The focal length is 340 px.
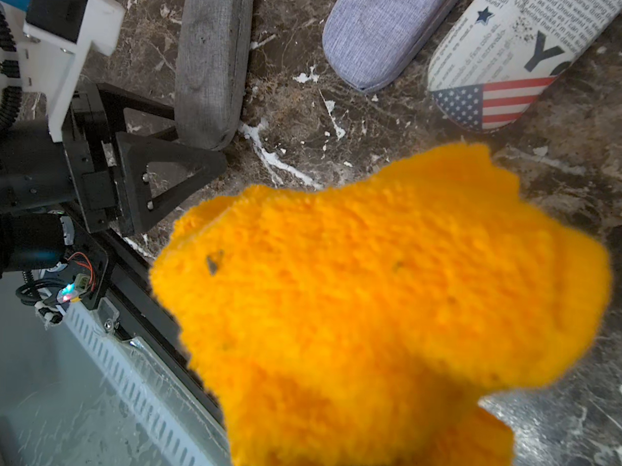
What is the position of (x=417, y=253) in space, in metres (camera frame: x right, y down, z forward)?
(0.020, 0.003, 0.065)

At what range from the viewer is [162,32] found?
0.359 m

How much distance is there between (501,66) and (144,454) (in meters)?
0.434

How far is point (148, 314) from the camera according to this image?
36.3cm

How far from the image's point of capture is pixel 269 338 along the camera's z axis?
2.65 inches

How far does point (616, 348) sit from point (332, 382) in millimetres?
200

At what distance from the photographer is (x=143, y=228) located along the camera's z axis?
24.6cm

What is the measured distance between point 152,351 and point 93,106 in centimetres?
22.7

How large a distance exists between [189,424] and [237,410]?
1.012 ft

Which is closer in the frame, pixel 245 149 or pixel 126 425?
pixel 245 149

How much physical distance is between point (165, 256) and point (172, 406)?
0.312m

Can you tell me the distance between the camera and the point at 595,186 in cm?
18.5

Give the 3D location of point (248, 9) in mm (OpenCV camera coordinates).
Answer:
(-55, -182, 285)

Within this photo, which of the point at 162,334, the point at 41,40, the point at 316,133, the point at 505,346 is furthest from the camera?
the point at 162,334

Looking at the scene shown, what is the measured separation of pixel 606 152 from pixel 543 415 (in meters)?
0.142

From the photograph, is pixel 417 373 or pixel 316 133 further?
pixel 316 133

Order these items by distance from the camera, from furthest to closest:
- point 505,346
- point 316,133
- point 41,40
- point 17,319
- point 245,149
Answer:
point 17,319, point 245,149, point 316,133, point 41,40, point 505,346

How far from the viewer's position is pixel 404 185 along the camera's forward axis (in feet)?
0.232

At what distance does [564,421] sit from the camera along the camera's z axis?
19.6 centimetres

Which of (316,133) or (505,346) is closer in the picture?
(505,346)

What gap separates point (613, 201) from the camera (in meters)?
0.182

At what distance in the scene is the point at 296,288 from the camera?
0.067 meters

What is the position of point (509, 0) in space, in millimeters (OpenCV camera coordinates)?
(104, -114, 170)
